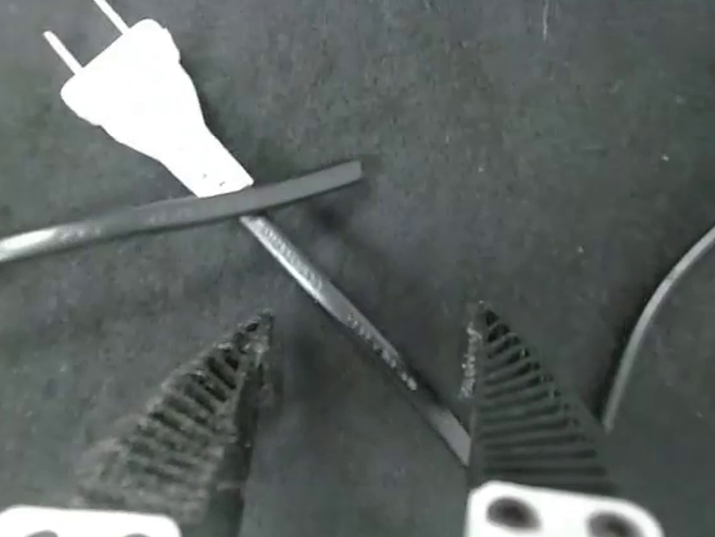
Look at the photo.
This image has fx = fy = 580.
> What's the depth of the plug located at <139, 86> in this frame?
11.8 centimetres
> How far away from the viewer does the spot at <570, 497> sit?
8.0 centimetres
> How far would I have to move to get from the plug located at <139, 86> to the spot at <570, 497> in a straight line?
10.7 centimetres
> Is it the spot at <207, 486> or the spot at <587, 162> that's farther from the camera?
The spot at <587, 162>
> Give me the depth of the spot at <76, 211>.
12.5 centimetres
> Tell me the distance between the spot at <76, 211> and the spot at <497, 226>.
9.4 centimetres
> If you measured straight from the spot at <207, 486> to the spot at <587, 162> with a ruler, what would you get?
10.6 centimetres
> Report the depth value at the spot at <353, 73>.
12.8 centimetres
